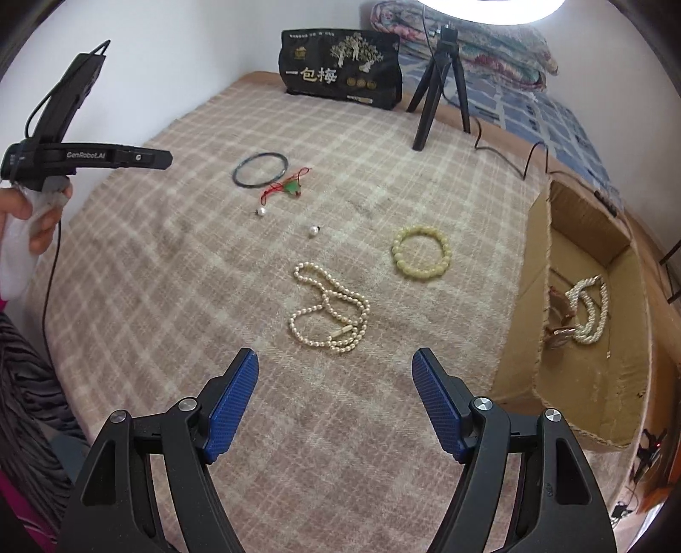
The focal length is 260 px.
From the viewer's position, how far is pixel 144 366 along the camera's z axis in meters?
0.183

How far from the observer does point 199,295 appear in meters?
0.215

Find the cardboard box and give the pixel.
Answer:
[596, 374]

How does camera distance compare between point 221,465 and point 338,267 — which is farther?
point 338,267

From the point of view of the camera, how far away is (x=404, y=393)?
0.566 feet

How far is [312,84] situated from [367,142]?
211mm

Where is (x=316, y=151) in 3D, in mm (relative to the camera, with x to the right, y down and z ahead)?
(-24, -171, 311)

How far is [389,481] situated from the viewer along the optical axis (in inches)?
5.55

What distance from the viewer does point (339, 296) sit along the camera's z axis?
20.9cm

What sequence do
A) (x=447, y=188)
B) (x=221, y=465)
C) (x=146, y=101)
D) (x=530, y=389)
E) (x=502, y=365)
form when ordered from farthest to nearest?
1. (x=146, y=101)
2. (x=447, y=188)
3. (x=502, y=365)
4. (x=221, y=465)
5. (x=530, y=389)

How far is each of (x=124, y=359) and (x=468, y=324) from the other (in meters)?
0.317

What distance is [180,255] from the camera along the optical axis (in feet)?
0.775

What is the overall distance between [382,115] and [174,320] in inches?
16.51

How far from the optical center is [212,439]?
6.3 cm

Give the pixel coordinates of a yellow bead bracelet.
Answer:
[422, 252]

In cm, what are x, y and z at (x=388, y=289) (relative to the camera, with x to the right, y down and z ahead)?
(4.4, 0.5, 21.3)

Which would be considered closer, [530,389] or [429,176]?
[530,389]

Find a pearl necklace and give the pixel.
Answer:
[330, 309]

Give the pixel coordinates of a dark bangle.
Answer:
(261, 169)

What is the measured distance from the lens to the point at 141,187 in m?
0.299

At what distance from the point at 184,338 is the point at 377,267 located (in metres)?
0.178

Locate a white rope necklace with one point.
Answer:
(590, 309)
